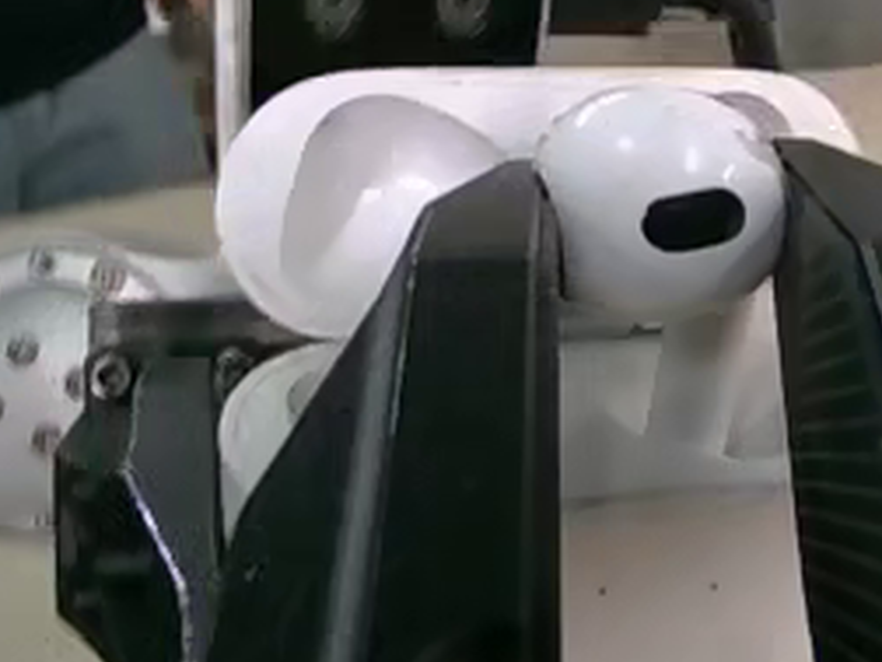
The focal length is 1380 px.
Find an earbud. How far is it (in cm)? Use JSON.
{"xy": [663, 183], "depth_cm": 9.5}
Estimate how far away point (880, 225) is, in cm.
8.1
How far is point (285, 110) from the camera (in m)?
0.11
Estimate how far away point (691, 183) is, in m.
0.10
